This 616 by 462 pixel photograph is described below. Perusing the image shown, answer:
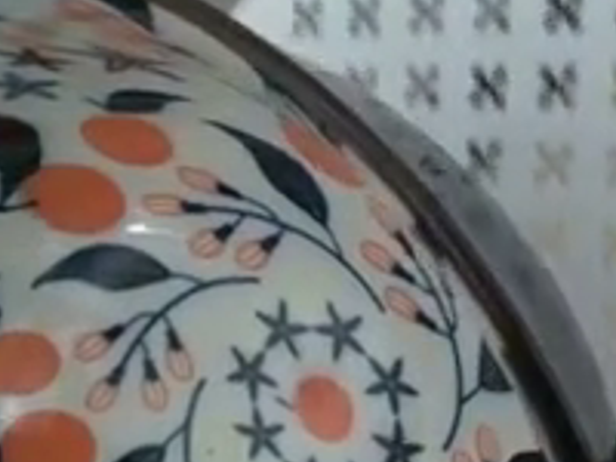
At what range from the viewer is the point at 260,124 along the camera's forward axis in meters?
0.14

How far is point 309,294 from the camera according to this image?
0.482 feet

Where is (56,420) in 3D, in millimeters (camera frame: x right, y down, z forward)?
(-39, 30, 167)

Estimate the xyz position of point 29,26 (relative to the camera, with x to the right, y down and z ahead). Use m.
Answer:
(-0.033, -0.025, 0.133)

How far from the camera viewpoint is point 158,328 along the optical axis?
160mm

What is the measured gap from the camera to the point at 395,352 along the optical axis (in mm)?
139

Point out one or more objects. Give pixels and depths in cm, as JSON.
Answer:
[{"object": "white mini bowl", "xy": [90, 312], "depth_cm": 16.4}]

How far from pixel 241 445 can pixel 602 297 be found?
2.35 inches

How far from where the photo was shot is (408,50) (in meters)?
0.15

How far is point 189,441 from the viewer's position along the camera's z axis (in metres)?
0.16

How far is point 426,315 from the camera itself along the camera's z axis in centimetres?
13.5

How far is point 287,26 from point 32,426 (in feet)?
0.25

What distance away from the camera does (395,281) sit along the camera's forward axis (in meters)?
0.14
